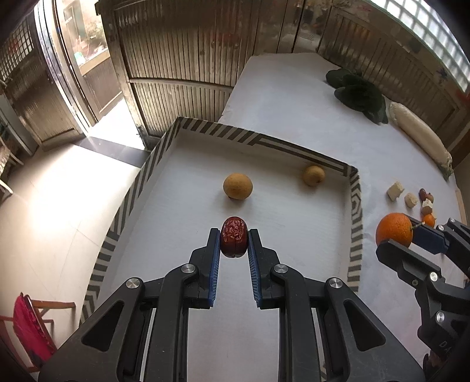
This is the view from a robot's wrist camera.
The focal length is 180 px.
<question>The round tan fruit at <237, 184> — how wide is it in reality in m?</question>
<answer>0.028 m</answer>
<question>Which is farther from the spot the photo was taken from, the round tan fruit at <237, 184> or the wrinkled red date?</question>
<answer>the round tan fruit</answer>
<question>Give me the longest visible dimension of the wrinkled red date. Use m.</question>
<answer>0.027 m</answer>
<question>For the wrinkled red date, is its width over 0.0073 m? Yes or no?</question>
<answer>yes</answer>
